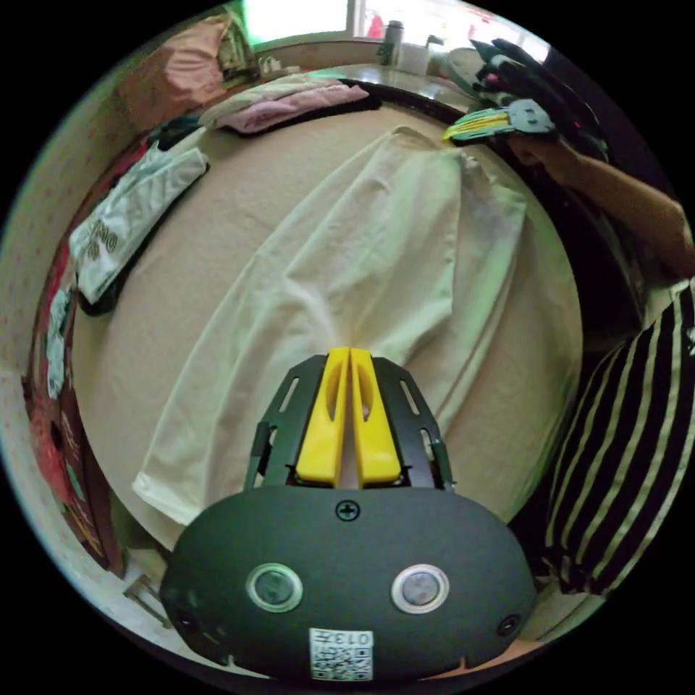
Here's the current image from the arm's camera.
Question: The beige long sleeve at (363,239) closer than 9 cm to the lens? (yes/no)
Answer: no

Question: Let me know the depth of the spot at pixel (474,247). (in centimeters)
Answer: 19.8 cm

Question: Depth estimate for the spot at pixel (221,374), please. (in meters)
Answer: 0.178 m

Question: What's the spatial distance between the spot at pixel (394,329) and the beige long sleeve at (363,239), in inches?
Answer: 3.9 in

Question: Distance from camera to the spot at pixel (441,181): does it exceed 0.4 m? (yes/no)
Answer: no

